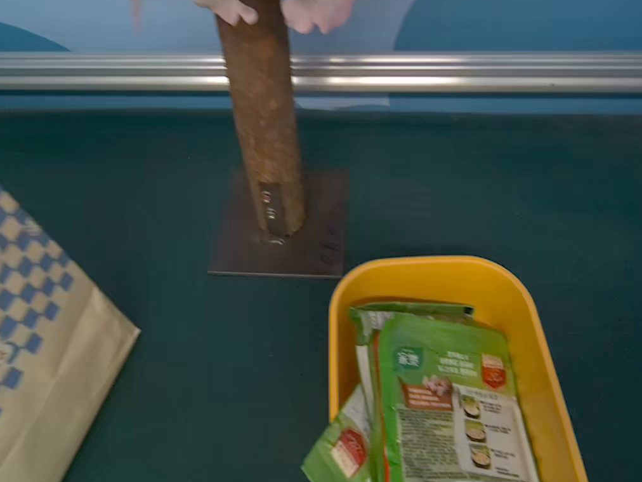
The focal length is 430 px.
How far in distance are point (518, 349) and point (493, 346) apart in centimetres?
2.0

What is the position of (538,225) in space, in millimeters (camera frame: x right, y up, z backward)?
(241, 15, -469)

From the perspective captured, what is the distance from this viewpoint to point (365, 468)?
0.940ft

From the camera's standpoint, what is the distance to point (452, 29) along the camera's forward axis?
531 millimetres

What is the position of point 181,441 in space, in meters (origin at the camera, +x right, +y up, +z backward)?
(-0.120, -0.161, -0.359)

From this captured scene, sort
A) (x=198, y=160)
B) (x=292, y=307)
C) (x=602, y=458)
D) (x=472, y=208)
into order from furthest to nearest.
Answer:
(x=198, y=160), (x=472, y=208), (x=292, y=307), (x=602, y=458)

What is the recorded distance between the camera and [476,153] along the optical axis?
542 mm

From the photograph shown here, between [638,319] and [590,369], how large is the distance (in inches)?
2.97

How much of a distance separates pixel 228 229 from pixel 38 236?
0.22 m

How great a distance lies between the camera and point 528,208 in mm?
485

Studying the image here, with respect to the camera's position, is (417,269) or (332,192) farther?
(332,192)

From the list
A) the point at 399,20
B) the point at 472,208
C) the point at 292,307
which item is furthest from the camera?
the point at 399,20

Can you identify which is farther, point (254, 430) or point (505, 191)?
point (505, 191)

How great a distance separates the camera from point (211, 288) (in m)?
0.45

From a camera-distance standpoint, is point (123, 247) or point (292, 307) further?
point (123, 247)

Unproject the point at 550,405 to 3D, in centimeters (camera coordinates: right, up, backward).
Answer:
(16.9, -11.3, -30.3)

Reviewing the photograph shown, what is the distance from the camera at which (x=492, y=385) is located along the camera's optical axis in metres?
0.34

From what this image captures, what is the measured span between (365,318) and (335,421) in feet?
0.31

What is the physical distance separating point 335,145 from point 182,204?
20.6cm

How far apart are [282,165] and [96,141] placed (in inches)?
13.77

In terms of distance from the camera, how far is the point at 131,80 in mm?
564

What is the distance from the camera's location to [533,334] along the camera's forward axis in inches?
13.12

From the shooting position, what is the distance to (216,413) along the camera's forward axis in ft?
1.22
